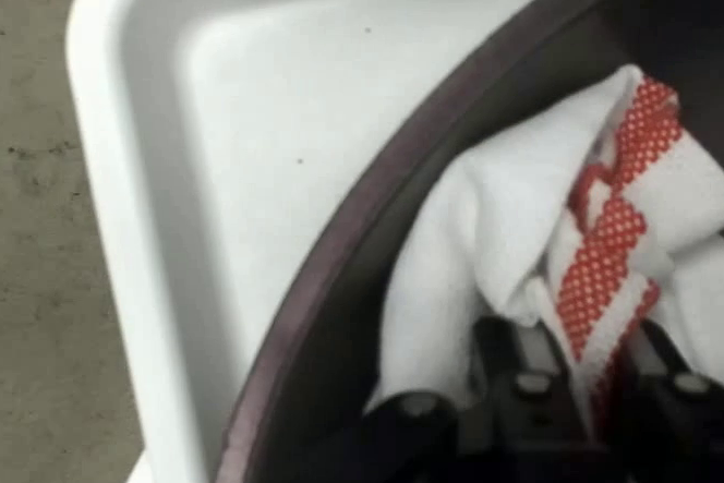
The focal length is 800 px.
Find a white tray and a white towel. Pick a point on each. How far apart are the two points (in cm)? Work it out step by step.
White tray: pixel (285, 7), depth ≈ 20.0 cm
White towel: pixel (575, 214), depth ≈ 15.9 cm
Difference in the image plane ≈ 8.4 cm
Depth difference = 20.0 - 15.9 = 4.1 cm
Total distance = √(difference in the image plane² + depth difference²) = √(8.4² + 4.1²) = 9.3 cm
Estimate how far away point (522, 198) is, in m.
0.154
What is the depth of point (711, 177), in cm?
16.0
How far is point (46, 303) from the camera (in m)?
1.029
